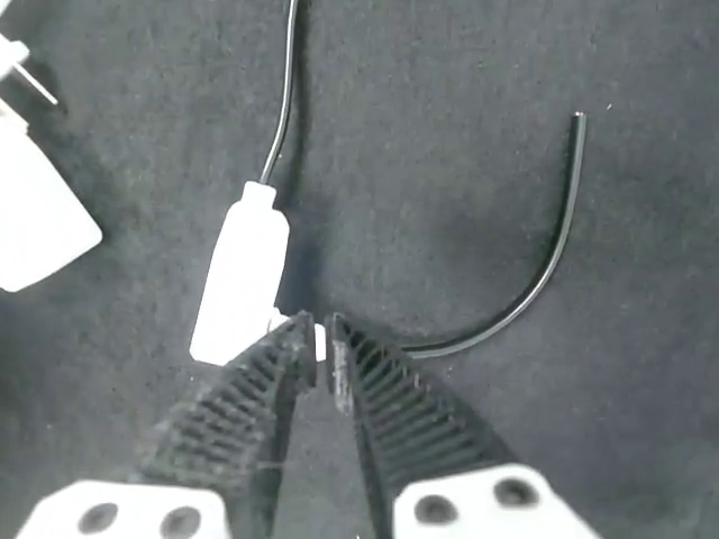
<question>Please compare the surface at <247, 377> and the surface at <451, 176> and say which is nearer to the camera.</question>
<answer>The surface at <247, 377> is closer to the camera.</answer>
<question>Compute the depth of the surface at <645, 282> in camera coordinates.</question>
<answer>Approximately 0.185 metres.</answer>
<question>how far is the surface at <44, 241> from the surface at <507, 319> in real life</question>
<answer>~0.155 metres</answer>
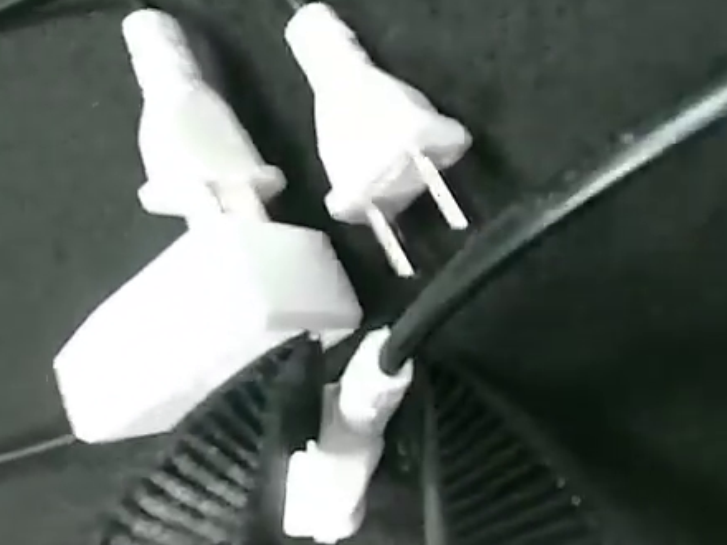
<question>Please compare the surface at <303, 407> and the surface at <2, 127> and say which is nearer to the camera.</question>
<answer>The surface at <303, 407> is closer to the camera.</answer>
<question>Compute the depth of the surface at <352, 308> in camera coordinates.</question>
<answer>Approximately 0.127 metres.</answer>
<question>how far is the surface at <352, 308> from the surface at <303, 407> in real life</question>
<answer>~0.020 metres</answer>
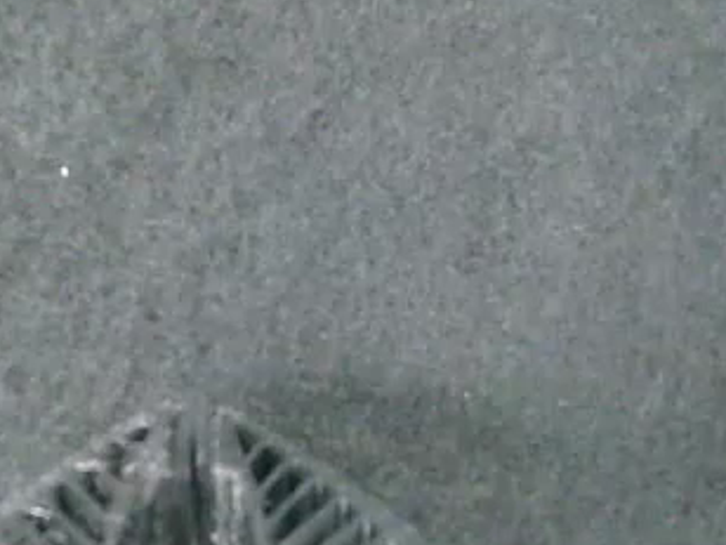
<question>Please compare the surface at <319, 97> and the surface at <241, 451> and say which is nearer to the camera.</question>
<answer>The surface at <241, 451> is closer to the camera.</answer>
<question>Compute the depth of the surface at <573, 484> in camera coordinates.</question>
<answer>Approximately 0.140 metres.</answer>
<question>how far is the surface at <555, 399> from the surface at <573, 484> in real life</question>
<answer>~0.011 metres</answer>
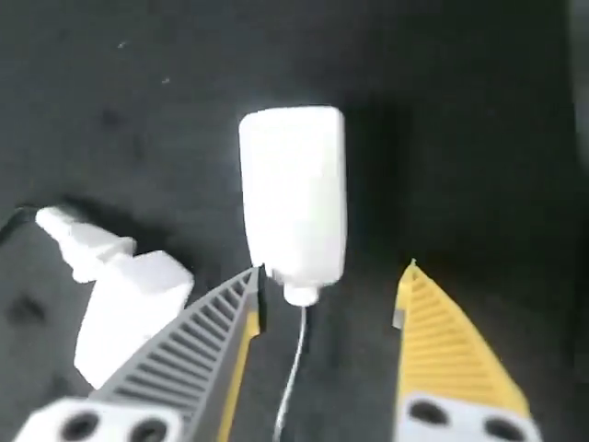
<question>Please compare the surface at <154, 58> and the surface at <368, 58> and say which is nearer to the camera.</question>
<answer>The surface at <368, 58> is closer to the camera.</answer>
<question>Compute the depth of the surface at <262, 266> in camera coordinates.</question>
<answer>Approximately 0.125 metres.</answer>
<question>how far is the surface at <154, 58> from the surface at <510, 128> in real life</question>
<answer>~0.127 metres</answer>
